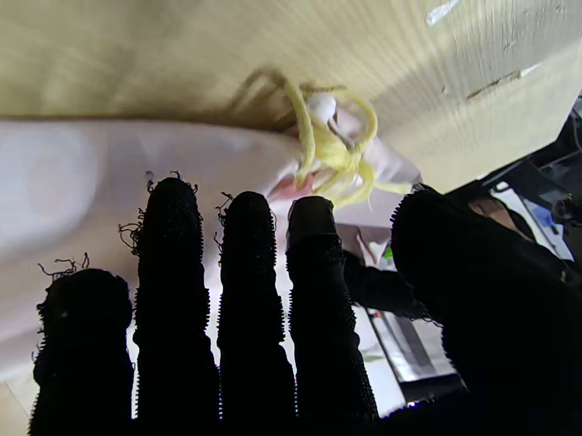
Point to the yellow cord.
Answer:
(332,151)

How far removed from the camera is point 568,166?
2.085 metres

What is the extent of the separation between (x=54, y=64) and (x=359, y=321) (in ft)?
3.739

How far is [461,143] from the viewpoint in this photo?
440 millimetres

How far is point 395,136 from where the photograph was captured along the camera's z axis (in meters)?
0.319

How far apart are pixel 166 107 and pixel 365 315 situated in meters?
1.109

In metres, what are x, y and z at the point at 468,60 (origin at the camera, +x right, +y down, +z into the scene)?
(0.118, -0.106, 0.238)

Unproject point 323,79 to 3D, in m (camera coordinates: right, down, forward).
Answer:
(0.017, -0.076, 0.185)

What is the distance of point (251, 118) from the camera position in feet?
0.624

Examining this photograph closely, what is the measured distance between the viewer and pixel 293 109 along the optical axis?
200 mm

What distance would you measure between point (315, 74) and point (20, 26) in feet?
0.429

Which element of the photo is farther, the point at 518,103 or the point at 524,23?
the point at 518,103

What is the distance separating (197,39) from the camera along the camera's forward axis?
124mm

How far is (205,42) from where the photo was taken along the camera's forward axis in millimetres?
127

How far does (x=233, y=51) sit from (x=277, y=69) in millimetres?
30

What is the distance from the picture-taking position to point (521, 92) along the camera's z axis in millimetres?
349

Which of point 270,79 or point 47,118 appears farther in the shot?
point 270,79

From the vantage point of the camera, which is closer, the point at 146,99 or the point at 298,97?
the point at 146,99
